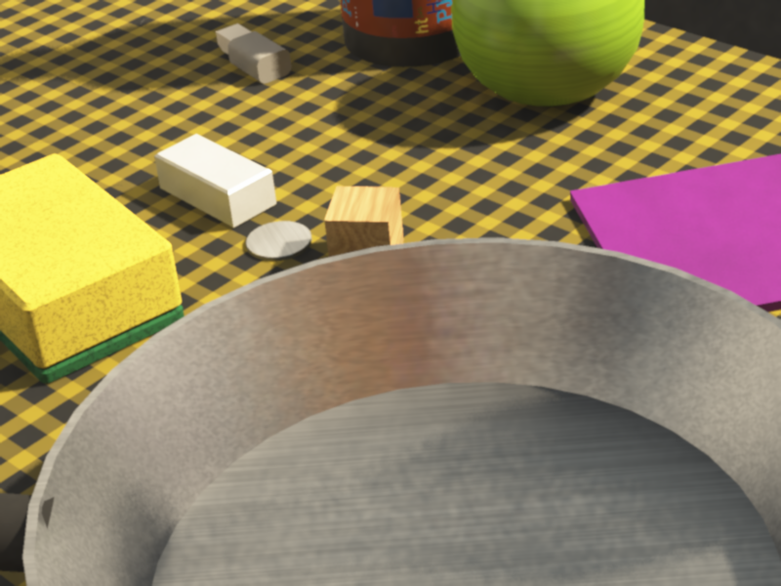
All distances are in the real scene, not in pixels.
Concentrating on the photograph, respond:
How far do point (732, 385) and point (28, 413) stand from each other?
0.787ft

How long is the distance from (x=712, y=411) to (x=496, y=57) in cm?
22.1

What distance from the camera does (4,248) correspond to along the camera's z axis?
0.587 metres

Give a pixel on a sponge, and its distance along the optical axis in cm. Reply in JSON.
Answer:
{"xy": [77, 272], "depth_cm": 57.1}

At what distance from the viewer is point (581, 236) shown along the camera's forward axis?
626 mm

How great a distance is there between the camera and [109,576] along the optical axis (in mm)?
468

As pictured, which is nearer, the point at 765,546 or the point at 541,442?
the point at 765,546

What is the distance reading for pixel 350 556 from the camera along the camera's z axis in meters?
0.488

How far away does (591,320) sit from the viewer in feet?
1.767

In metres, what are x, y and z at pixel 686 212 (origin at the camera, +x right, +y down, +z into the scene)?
(0.115, -0.031, 0.627)

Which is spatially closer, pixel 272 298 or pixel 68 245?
pixel 272 298

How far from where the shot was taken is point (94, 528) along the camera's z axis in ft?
1.550

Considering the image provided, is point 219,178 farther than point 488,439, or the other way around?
point 219,178

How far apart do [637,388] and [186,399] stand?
14.7 centimetres

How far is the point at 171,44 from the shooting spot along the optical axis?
794 millimetres

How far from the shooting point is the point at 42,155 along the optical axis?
0.712m

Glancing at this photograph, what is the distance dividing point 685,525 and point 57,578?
18.5 cm

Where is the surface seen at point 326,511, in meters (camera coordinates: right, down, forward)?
(-0.020, 0.068, 0.505)
